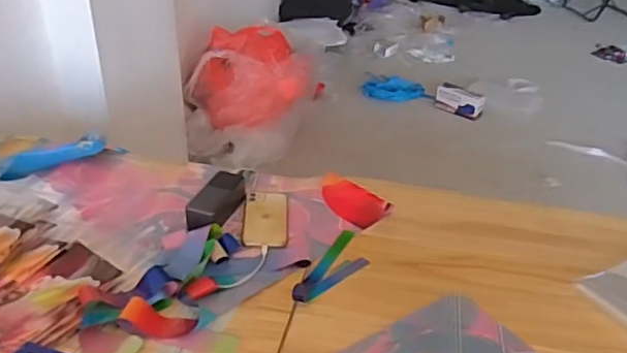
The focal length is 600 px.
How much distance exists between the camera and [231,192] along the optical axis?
1.015 metres

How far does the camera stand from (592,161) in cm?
203.9

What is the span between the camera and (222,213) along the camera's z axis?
100.4 centimetres

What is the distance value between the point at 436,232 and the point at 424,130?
4.782 ft

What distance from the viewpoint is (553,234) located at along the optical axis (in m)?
1.017

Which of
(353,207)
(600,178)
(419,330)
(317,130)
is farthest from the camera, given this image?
(317,130)

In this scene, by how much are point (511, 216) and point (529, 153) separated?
1246mm

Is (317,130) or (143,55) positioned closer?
(143,55)

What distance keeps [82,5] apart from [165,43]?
307 millimetres

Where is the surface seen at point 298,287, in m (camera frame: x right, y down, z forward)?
(-0.023, 0.165, 0.885)

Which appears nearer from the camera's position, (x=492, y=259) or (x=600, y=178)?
(x=492, y=259)

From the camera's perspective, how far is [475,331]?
83.7cm

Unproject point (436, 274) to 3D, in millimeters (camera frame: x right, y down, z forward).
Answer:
(198, 157, 946)

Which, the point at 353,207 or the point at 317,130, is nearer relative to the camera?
the point at 353,207

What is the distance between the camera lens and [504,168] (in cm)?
219.8

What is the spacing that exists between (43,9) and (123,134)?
0.339 m

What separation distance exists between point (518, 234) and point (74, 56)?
42.78 inches

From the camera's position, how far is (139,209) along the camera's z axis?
104.8cm

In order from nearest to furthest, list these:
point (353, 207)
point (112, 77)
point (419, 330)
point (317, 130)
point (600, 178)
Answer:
point (419, 330) → point (353, 207) → point (112, 77) → point (600, 178) → point (317, 130)

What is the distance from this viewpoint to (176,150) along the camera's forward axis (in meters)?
1.865

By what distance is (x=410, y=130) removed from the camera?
2.443 meters

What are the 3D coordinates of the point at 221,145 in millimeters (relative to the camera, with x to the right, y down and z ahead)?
(-324, -111, 2138)

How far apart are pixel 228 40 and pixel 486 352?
5.183 feet
